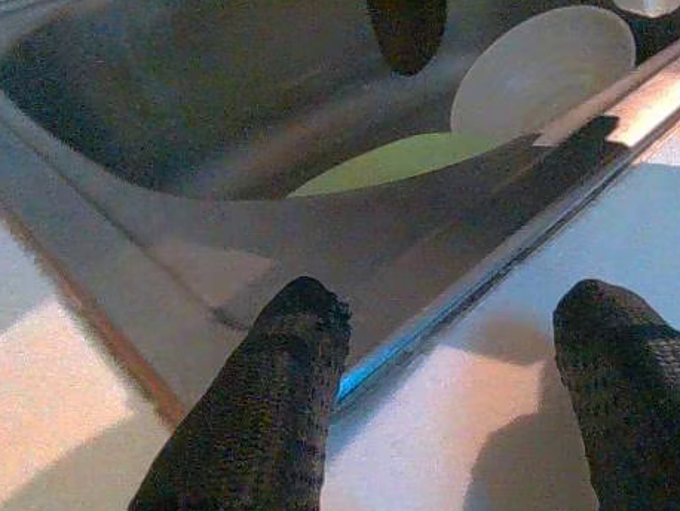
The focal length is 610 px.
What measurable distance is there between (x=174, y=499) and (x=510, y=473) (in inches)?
2.50

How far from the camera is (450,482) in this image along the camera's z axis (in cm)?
10.3

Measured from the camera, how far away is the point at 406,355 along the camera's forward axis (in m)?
0.125

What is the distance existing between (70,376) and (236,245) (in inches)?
2.02

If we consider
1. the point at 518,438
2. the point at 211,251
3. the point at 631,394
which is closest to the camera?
the point at 631,394

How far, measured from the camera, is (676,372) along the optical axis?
0.066 m

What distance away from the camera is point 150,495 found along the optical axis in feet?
0.206

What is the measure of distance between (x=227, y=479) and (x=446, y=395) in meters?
0.064

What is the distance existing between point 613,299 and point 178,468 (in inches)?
2.54

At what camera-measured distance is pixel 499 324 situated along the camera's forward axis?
12.8 cm

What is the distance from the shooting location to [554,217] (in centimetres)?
14.5

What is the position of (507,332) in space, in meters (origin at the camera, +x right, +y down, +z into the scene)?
(0.036, 0.017, 0.126)

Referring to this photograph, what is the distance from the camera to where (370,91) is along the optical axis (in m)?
0.582

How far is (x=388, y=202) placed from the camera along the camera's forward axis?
6.50 inches

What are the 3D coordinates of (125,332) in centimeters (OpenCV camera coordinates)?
(-5.1, 1.8, 14.6)

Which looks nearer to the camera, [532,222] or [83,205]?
[532,222]

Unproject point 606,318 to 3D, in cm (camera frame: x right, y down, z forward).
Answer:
(3.8, 0.9, 8.3)

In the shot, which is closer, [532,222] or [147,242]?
[532,222]

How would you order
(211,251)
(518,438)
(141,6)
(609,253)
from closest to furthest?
(518,438) < (609,253) < (211,251) < (141,6)

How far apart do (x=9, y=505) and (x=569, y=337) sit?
11.2cm

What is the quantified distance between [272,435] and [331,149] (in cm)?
48.3

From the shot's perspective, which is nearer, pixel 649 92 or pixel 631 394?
pixel 631 394

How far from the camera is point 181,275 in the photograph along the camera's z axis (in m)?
0.160
